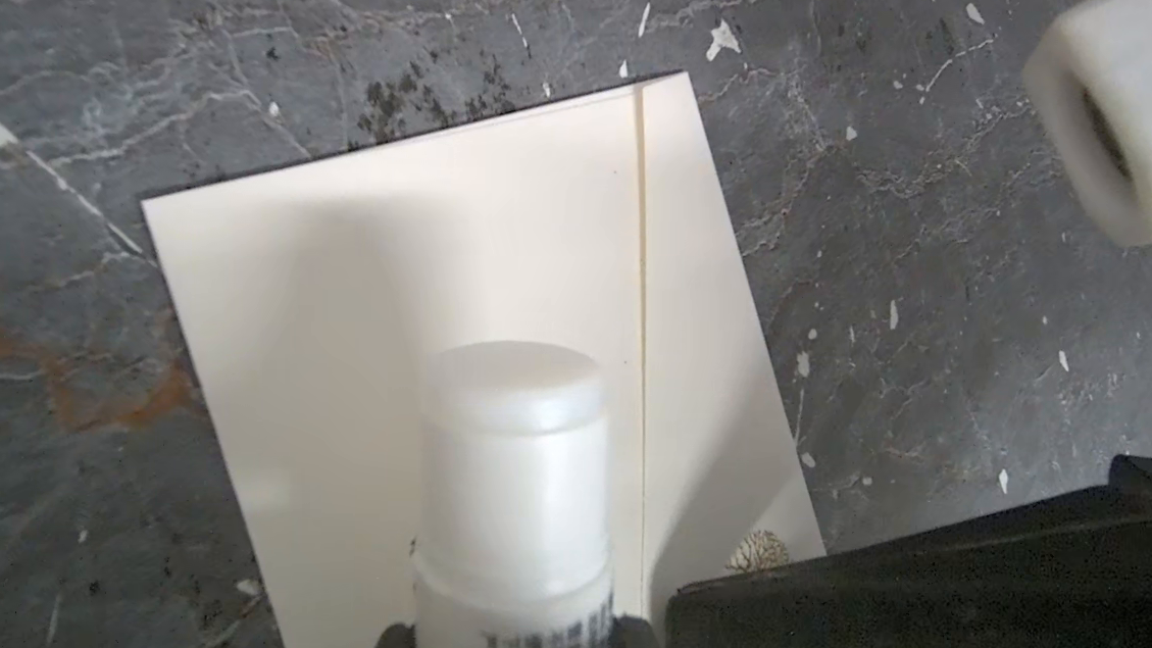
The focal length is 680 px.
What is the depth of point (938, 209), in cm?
19.1
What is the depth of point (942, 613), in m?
0.099
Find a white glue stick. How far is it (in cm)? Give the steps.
Location: (514, 565)
Edges: (416, 635), (610, 629)
Span in the image = sqrt((610 - 416)^2 + (635 - 629)^2) = 194 px
Actual span: about 2.2 cm
Distance = focal length * actual span / span in the image = 680 * 2.2 / 194 = 7.7 cm
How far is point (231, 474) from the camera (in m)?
0.100
